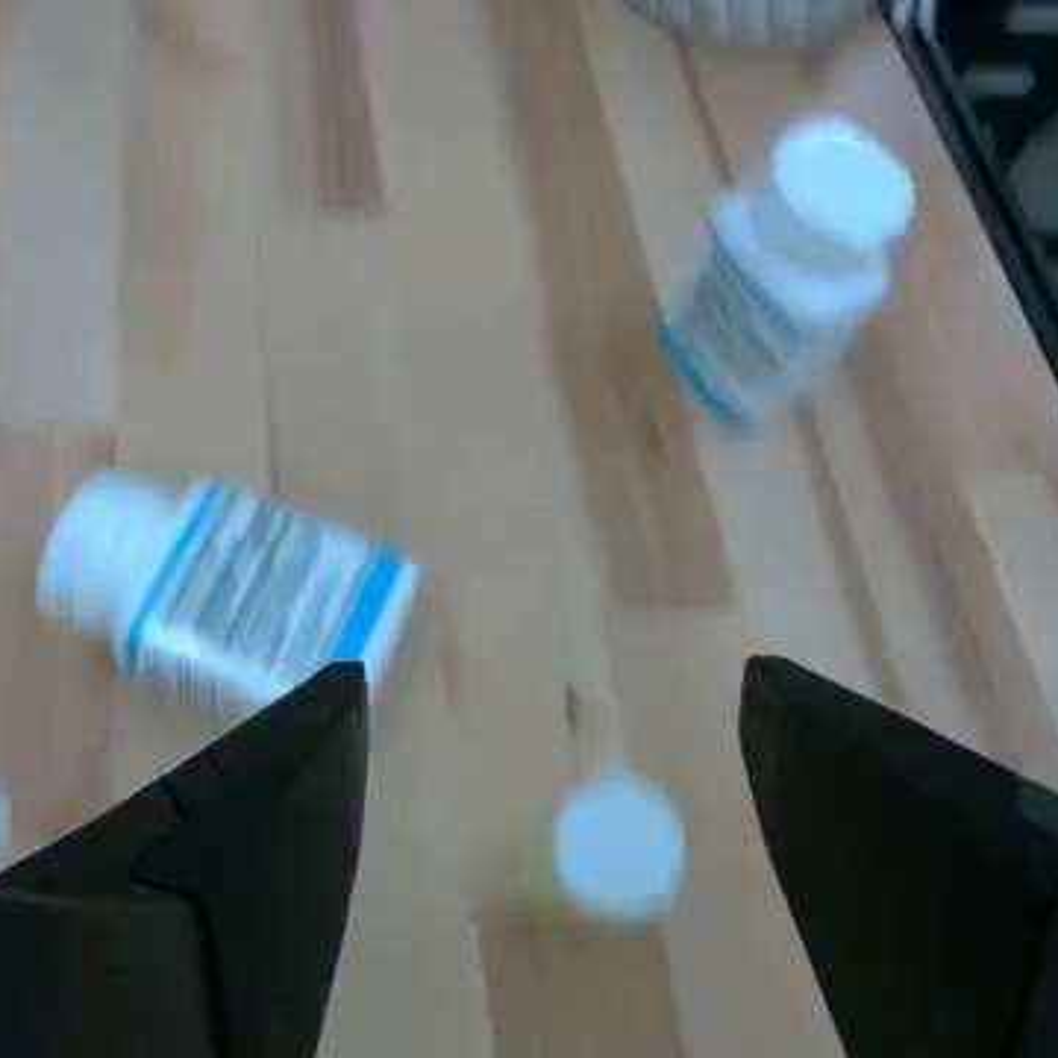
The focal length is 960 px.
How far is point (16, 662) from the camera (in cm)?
24.8
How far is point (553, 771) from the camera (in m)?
0.254
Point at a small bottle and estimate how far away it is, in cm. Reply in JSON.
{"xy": [789, 289], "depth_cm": 25.5}
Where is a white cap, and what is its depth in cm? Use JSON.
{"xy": [618, 841], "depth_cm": 18.8}
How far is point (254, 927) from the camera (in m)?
0.068
